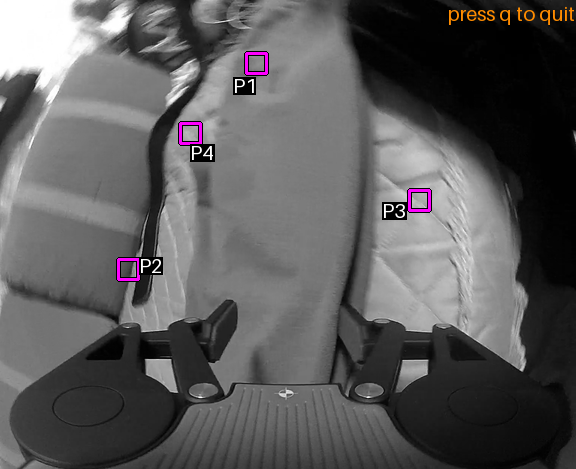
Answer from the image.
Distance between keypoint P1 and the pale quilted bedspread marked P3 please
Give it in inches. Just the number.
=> 10.2
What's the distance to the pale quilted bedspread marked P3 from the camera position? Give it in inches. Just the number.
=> 6.5
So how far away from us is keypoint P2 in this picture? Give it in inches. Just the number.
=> 19.4
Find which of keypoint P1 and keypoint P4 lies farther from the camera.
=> keypoint P4
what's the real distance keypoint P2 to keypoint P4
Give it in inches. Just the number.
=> 11.4
